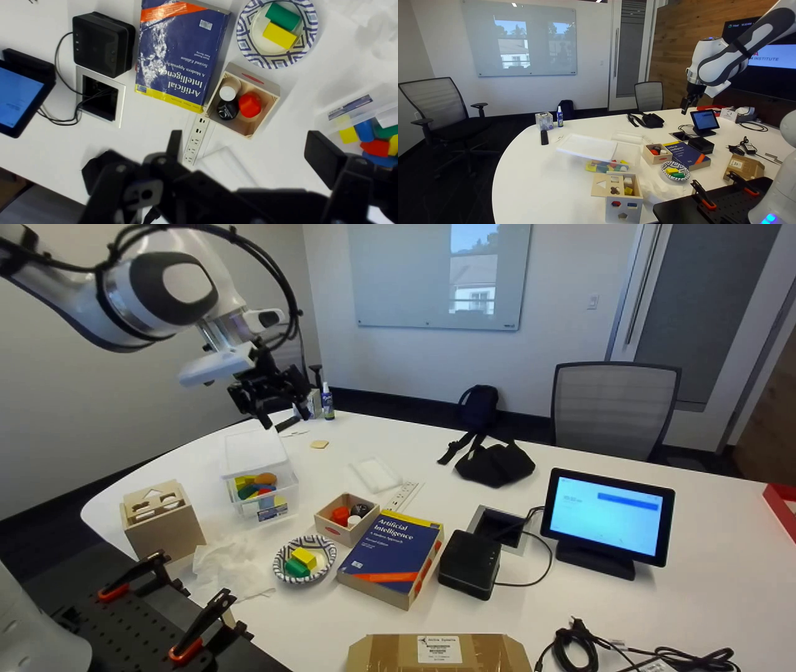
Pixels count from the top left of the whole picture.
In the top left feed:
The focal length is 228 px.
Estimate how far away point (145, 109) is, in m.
0.67
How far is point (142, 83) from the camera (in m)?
0.57
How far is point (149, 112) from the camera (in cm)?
67.7
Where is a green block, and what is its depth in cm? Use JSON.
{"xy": [283, 16], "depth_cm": 44.1}
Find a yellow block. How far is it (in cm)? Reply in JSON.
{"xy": [279, 35], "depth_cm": 45.5}
